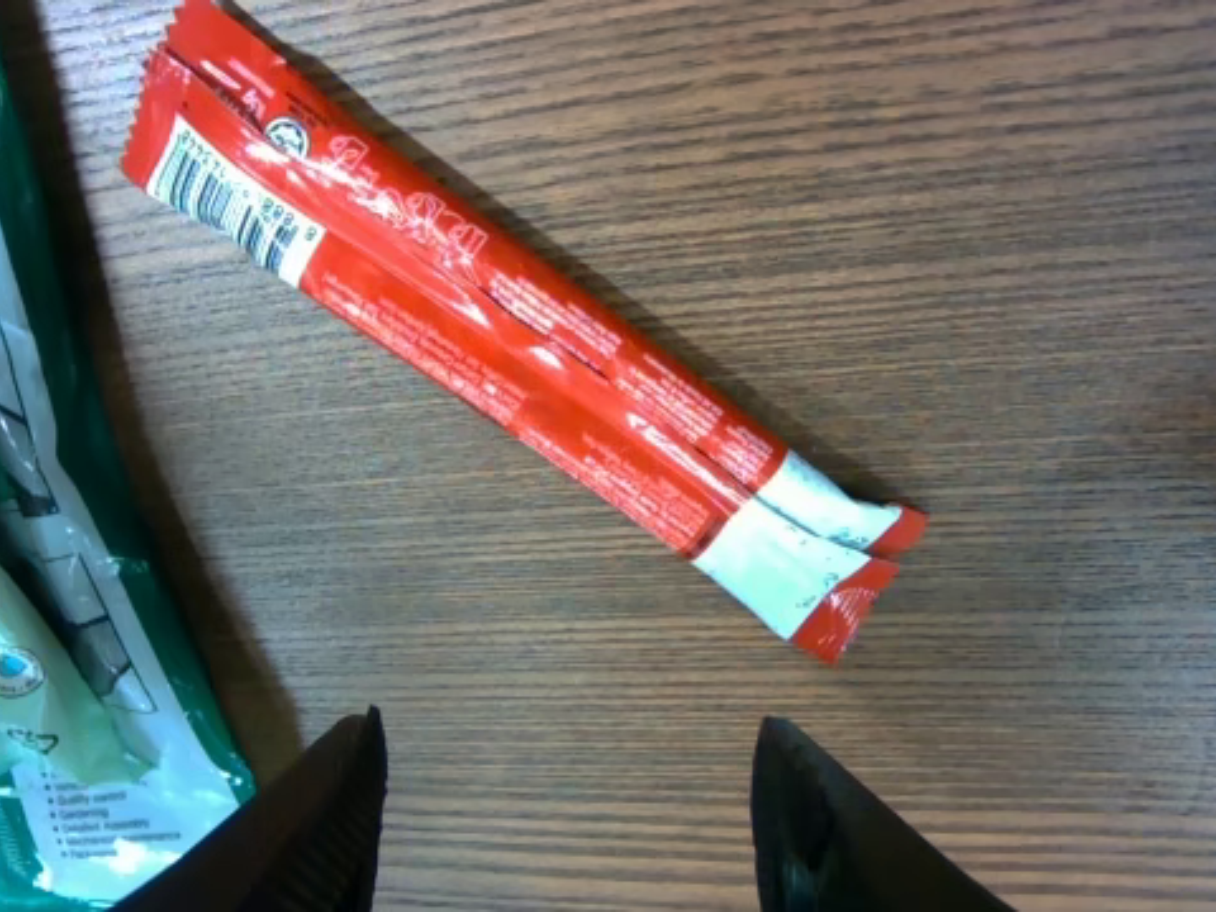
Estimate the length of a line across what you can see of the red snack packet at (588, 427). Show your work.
Real size ≈ 15.3 cm
Edges: (140, 110), (860, 619)
Size in pixels = √((860 − 140)² + (619 − 110)²) = 882 px
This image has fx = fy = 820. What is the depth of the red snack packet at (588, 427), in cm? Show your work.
Depth = focal length × real size ÷ size in pixels = 820 × 15.3 ÷ 882 = 14.2 cm
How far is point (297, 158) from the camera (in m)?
0.131
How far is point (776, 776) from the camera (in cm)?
8.4
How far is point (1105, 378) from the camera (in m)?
0.133
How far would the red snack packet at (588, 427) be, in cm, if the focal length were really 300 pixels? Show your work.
Depth = focal length × real size ÷ size in pixels = 300 × 15.3 ÷ 882 = 5.2 cm
